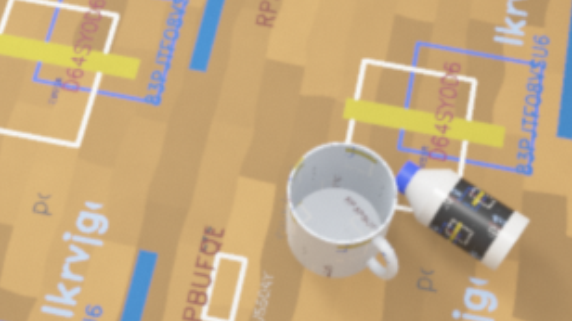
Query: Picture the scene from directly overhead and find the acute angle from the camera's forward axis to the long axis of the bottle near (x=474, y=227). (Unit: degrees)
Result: 57°
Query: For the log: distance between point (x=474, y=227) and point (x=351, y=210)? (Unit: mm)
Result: 121 millimetres
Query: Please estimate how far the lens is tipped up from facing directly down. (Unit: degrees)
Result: 25°
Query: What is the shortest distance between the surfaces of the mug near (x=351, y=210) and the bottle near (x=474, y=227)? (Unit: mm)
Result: 17 millimetres
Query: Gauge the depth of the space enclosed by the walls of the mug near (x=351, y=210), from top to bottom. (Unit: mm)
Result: 95 millimetres
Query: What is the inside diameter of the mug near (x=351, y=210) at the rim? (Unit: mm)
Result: 91 millimetres
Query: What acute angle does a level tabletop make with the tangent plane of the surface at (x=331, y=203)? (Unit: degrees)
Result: 0°
